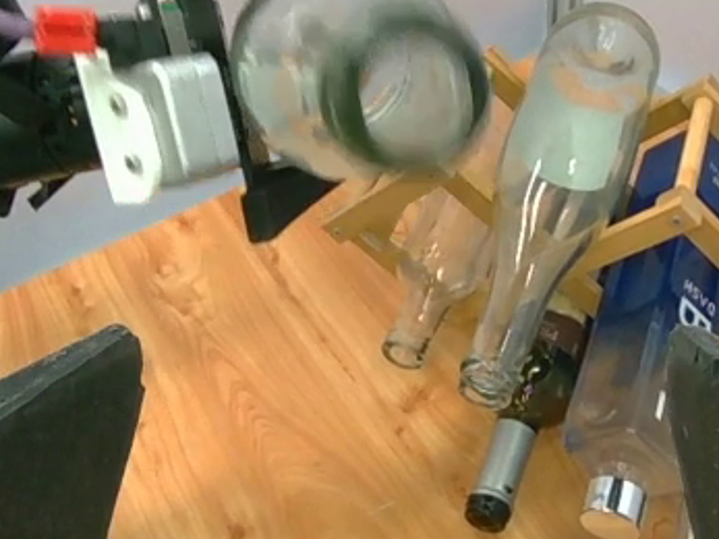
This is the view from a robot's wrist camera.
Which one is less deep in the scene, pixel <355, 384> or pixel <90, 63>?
pixel <90, 63>
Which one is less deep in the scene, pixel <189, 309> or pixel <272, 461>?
pixel <272, 461>
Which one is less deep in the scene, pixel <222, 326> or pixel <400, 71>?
pixel <400, 71>
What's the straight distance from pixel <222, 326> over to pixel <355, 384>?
13.7 centimeters
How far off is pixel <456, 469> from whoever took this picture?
67.1 centimeters
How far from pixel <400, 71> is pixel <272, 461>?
47.6 centimeters
